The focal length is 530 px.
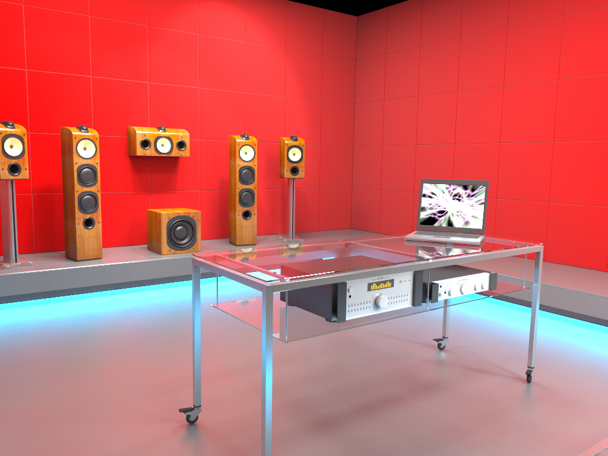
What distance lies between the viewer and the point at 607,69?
156 inches

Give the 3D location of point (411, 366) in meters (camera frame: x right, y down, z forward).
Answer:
(0.56, 0.72, 2.75)

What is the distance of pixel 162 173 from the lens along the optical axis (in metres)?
4.99

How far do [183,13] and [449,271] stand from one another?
3824mm

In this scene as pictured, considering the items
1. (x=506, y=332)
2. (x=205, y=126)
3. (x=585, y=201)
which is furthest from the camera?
(x=205, y=126)

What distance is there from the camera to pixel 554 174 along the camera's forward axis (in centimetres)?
434

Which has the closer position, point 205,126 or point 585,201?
point 585,201

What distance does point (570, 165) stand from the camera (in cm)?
423

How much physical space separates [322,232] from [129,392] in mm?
3867

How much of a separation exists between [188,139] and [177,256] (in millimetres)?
1158

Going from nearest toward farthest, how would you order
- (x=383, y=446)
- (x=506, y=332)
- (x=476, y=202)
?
1. (x=383, y=446)
2. (x=476, y=202)
3. (x=506, y=332)

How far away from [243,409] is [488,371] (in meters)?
1.30

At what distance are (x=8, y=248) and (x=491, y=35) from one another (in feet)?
14.4

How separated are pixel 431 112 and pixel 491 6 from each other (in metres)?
1.10

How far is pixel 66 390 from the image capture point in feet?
7.85

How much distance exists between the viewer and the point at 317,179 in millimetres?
6081

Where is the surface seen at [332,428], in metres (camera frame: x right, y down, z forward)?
(0.11, 0.80, 2.10)

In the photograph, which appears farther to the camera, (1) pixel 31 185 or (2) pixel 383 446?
(1) pixel 31 185

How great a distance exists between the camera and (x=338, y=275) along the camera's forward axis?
1772mm

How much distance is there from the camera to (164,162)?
4991mm

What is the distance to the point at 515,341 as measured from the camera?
3170 millimetres

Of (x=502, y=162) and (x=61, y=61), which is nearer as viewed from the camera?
(x=61, y=61)

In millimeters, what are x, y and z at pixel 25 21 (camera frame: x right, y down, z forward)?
(-2220, -1648, 4194)
